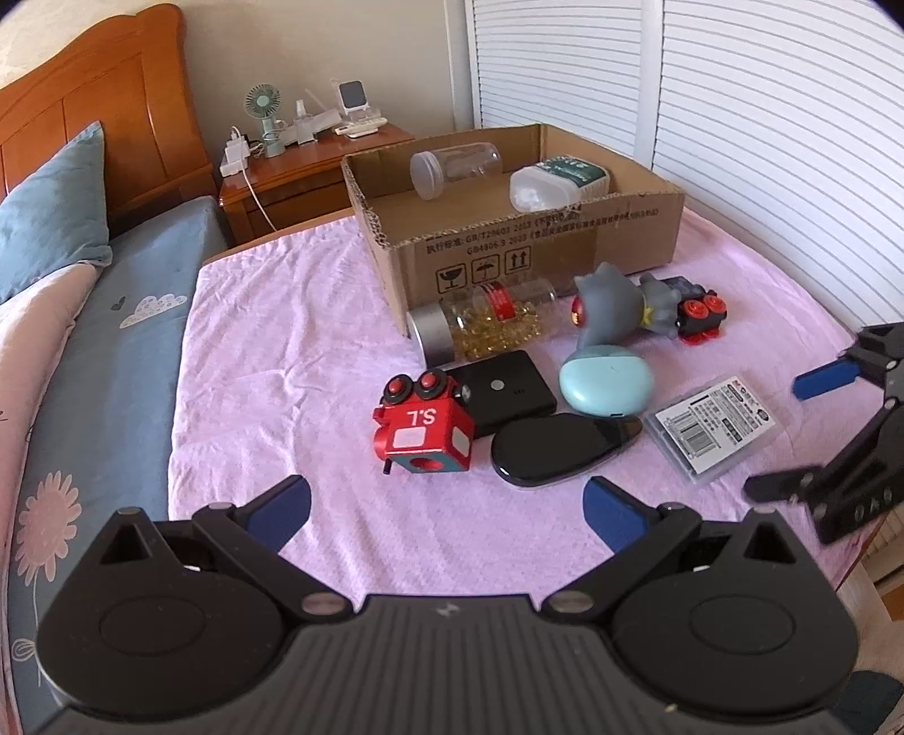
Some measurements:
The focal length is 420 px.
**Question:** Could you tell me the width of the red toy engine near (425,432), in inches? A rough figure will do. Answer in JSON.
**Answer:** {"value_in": 2}

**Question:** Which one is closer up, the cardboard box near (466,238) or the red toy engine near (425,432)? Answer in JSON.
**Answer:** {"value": "red toy engine"}

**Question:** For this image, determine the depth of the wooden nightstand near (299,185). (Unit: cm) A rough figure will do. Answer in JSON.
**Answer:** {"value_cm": 82}

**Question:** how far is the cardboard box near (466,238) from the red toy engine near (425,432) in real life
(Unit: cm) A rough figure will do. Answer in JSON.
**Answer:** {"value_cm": 12}

